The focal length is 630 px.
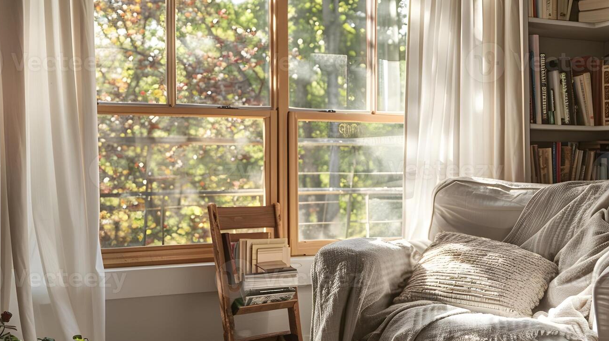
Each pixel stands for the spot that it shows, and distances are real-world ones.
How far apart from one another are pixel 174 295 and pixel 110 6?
1.36 metres

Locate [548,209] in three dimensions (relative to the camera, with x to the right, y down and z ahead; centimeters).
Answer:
(94, 15, 240)

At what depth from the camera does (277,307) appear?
9.40 ft

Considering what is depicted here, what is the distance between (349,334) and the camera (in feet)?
6.78

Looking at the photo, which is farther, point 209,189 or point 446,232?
point 209,189

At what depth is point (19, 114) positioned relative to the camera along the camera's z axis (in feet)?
8.19

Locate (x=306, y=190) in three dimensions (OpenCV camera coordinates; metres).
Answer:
(0.01, 0.10, 3.26)

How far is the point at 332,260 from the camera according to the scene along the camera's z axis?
2.18 meters

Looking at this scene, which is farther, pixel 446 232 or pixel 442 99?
pixel 442 99

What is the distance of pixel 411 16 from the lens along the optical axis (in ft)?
10.2

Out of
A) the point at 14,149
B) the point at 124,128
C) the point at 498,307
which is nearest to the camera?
the point at 498,307

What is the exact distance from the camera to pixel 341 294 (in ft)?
6.87

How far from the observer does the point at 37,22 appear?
2585mm

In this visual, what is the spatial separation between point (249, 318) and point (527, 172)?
5.13 ft

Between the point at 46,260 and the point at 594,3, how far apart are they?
282 centimetres

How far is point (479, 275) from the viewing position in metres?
2.12

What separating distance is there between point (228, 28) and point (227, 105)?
0.37 meters

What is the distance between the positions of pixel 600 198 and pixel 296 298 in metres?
1.39

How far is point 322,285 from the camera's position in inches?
85.8

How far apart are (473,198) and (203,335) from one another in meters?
1.42

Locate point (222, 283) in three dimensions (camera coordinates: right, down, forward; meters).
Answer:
(-0.36, 0.50, 2.82)

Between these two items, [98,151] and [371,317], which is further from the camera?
[98,151]

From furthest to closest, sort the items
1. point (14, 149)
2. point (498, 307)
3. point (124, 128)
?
point (124, 128)
point (14, 149)
point (498, 307)
